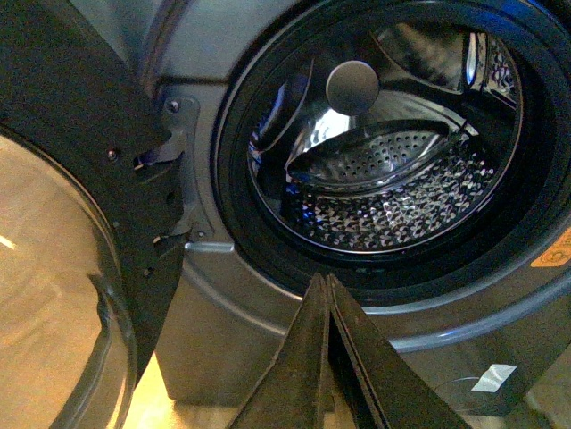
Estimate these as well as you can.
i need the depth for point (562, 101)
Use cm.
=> Approx. 31.1 cm
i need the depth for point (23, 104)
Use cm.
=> Approx. 19.1 cm
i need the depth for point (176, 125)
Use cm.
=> Approx. 31.9 cm
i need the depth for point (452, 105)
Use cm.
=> Approx. 74.2 cm
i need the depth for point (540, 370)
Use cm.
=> Approx. 52.0 cm
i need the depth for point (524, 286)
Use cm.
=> Approx. 42.7 cm
